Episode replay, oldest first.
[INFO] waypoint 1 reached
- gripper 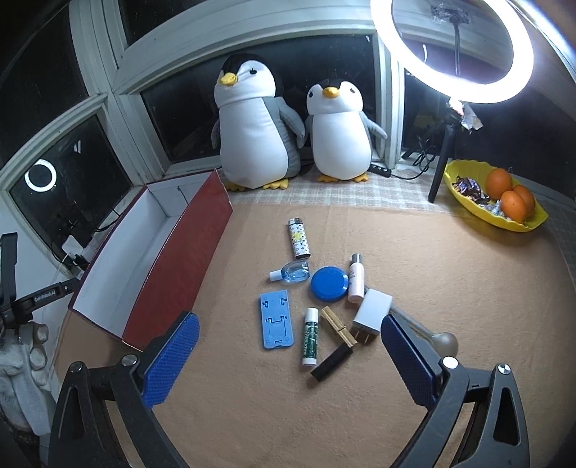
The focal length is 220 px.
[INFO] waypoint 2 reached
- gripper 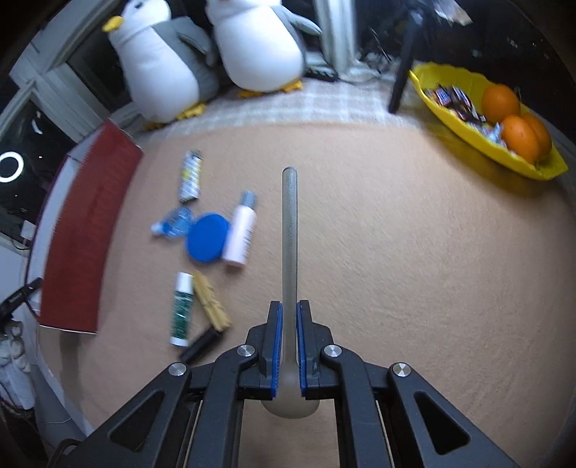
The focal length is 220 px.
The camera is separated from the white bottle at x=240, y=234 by 19.4 centimeters.
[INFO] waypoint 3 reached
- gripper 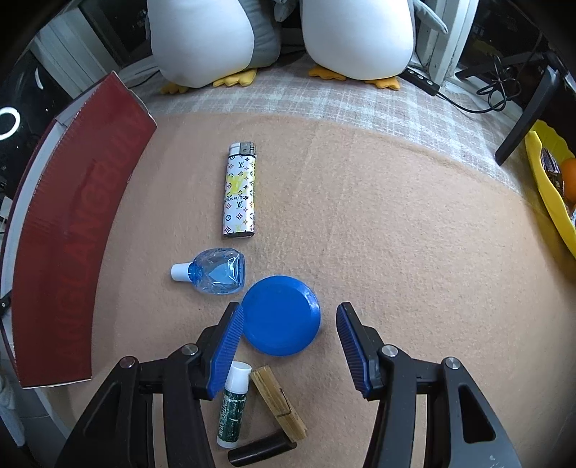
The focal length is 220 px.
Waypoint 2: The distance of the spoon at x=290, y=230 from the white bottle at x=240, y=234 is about 8.2 centimeters.
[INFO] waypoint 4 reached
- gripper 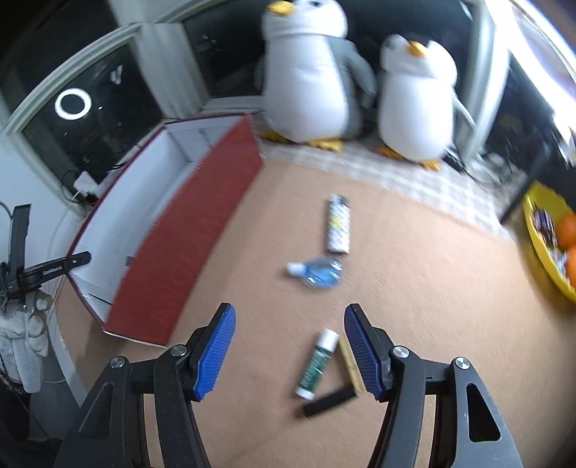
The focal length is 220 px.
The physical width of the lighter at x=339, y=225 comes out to 2.9 centimeters.
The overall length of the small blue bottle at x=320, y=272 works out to 6.0 centimeters.
